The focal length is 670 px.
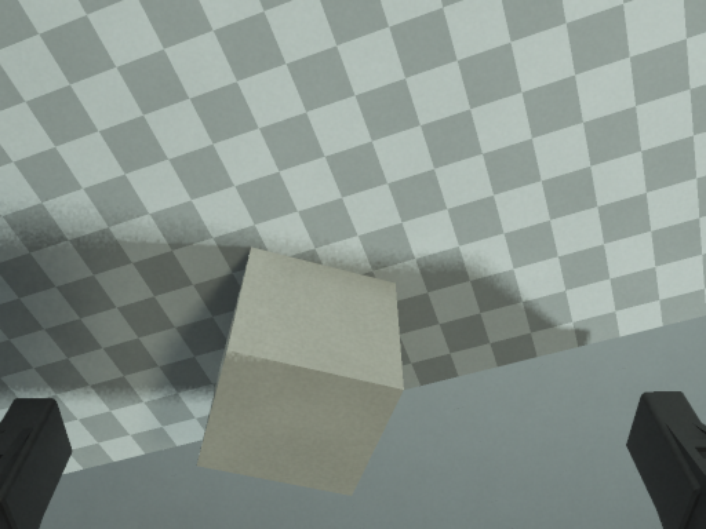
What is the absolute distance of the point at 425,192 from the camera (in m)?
0.119

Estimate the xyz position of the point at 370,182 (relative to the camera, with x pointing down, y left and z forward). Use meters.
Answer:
(-0.014, -0.003, 0.118)

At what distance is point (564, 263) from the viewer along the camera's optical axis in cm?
12.8

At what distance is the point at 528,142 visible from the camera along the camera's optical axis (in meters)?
0.114

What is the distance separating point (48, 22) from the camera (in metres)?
0.103

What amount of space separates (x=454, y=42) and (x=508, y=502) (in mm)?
1405

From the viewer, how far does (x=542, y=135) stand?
0.370 feet

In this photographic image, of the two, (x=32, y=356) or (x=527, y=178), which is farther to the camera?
(x=32, y=356)

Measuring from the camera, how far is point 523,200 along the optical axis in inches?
4.72

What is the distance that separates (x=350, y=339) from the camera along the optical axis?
113mm

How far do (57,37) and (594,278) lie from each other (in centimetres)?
10.3

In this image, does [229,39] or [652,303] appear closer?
[229,39]

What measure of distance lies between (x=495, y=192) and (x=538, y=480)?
1336 millimetres

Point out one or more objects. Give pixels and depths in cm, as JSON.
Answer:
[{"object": "block", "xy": [305, 375], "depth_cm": 10.5}]

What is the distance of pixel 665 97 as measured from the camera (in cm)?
10.9

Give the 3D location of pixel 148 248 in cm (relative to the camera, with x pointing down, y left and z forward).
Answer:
(-0.3, 3.9, 12.6)

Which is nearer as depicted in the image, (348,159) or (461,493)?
(348,159)

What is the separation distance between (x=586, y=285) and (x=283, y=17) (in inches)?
2.98
